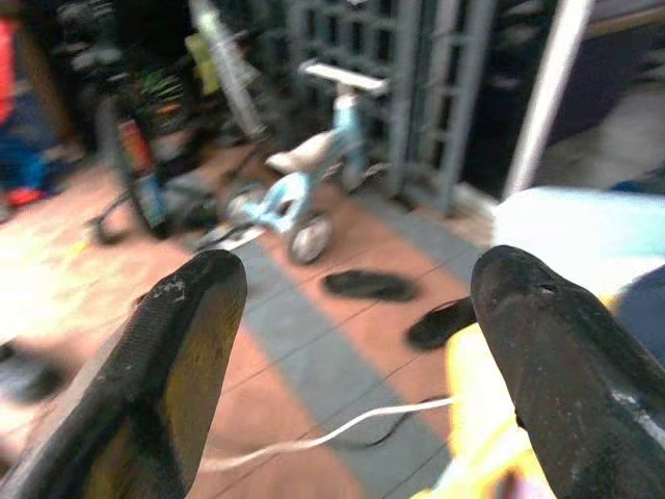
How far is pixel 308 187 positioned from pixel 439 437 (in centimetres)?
70.1

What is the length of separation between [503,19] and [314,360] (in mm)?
930

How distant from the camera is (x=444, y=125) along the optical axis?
116.7cm

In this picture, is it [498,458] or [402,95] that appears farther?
[402,95]

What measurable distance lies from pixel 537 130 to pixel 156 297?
1189 mm

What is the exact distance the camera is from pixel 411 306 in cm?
106.9

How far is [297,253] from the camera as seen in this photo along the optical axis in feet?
3.706

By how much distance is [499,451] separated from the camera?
0.287 m

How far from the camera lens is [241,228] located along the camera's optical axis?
128.3cm

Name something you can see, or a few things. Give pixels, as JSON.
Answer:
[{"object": "white cable", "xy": [315, 443]}]

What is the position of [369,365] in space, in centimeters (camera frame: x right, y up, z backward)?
(7.6, -26.5, -95.8)

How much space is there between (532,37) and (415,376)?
84.9 cm

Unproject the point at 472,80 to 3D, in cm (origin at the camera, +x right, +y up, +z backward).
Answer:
(33.0, 40.6, -102.0)

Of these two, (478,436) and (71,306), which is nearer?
(478,436)

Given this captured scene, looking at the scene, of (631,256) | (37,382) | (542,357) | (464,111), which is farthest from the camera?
(464,111)

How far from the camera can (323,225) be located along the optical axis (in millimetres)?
1158

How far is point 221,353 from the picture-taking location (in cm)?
8.5

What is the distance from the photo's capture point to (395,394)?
910mm
